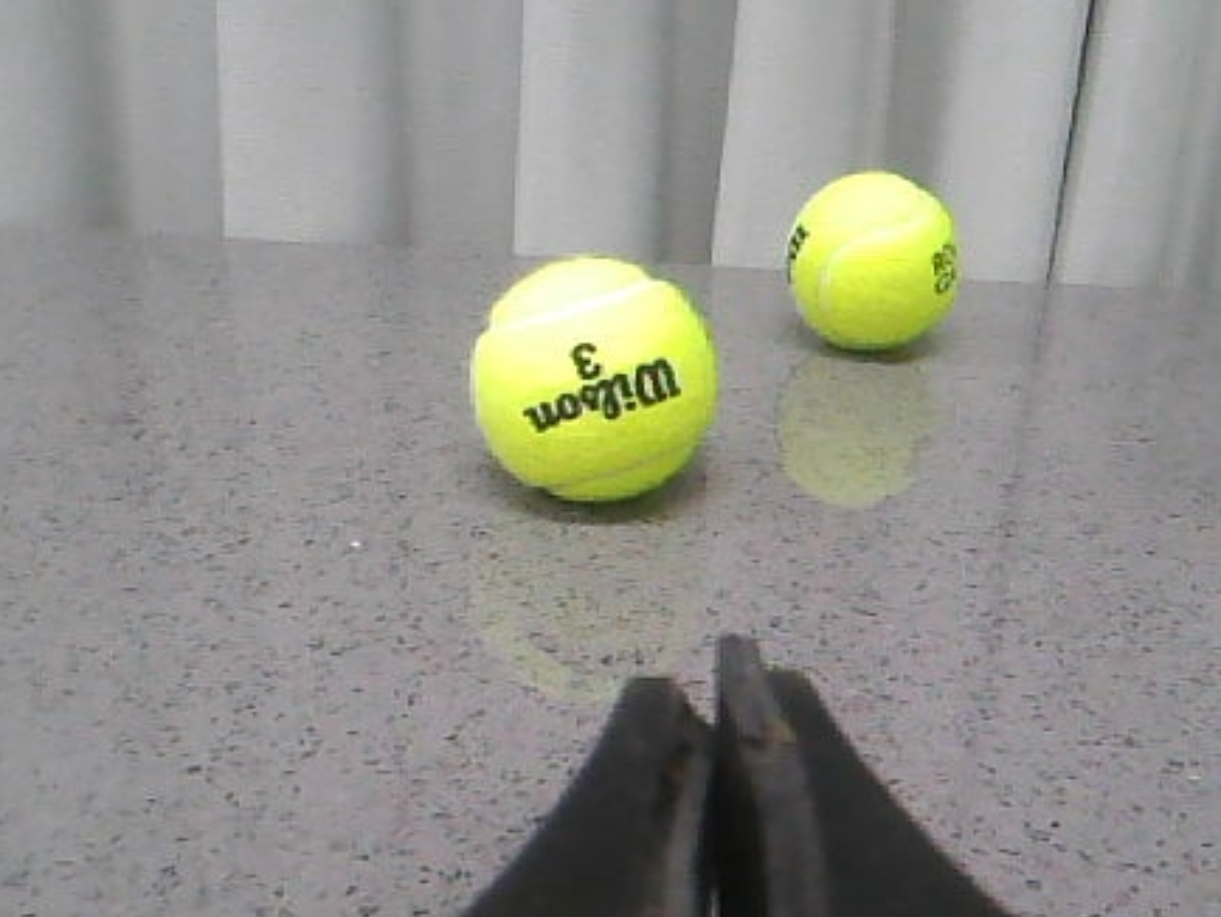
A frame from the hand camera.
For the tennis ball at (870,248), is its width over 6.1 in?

no

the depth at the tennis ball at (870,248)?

Approximately 50.5 cm.

